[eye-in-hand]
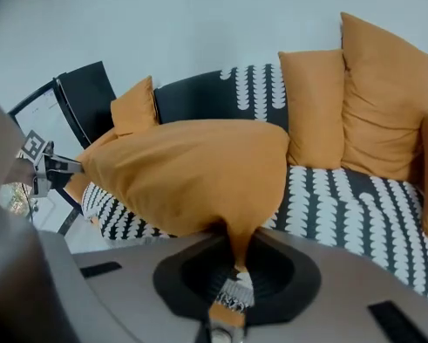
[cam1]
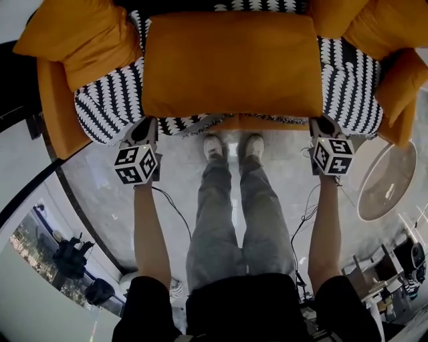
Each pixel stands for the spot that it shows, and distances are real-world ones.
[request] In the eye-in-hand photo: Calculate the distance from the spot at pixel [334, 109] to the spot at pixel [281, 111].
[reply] about 17.9 cm
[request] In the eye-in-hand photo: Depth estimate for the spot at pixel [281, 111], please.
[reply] about 38.6 cm
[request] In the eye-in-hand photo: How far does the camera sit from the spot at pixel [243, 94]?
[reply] about 42.3 cm
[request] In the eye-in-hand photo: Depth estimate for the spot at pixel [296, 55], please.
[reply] about 24.1 cm
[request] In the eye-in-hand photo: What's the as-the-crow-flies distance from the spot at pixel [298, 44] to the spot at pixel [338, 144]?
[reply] about 36.4 cm
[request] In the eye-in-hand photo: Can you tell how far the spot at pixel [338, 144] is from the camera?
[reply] about 26.1 cm
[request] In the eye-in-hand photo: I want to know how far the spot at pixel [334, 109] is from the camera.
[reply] about 23.5 cm
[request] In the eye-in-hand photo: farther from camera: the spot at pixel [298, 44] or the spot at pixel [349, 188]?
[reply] the spot at pixel [298, 44]
